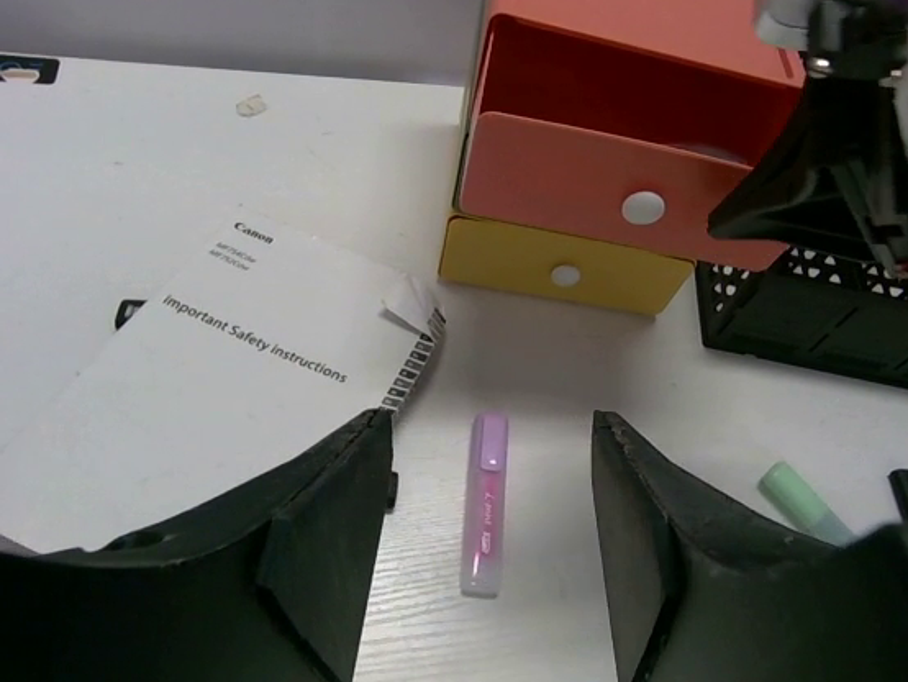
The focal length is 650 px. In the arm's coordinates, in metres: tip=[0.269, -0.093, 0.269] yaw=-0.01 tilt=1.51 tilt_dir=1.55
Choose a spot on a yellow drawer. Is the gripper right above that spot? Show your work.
Yellow drawer: pixel (566, 269)
Where the gripper would land: (386, 647)
Gap right in the image ≈ 0.097 m
Gap up in the image ≈ 0.258 m
Image right, in the arm's axes = (cos(yaw), sin(yaw)) = (cos(-0.01), sin(-0.01)) = (1.000, -0.010)
Image up, in the arm's axes = (-sin(yaw), cos(yaw)) = (0.010, 1.000)
Move = gap right · image right + gap up · image up = 0.097 · (1.000, -0.010) + 0.258 · (0.010, 1.000) = (0.100, 0.257) m
Target = tip + move = (0.269, -0.093) + (0.100, 0.257) = (0.369, 0.164) m
Length of the move = √(0.100² + 0.257²) = 0.276 m
Lined up (within 0.02 m)? 0.276 ≥ 0.02, so no
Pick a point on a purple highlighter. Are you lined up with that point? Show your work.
Purple highlighter: pixel (487, 502)
Where the gripper would land: (386, 647)
Gap right in the image ≈ 0.051 m
Gap up in the image ≈ 0.085 m
Image right, in the arm's axes = (cos(yaw), sin(yaw)) = (cos(-0.01), sin(-0.01)) = (1.000, -0.010)
Image up, in the arm's axes = (-sin(yaw), cos(yaw)) = (0.010, 1.000)
Move = gap right · image right + gap up · image up = 0.051 · (1.000, -0.010) + 0.085 · (0.010, 1.000) = (0.052, 0.084) m
Target = tip + move = (0.269, -0.093) + (0.052, 0.084) = (0.321, -0.009) m
Length of the move = √(0.052² + 0.084²) = 0.099 m
Lined up (within 0.02 m)? 0.099 ≥ 0.02, so no
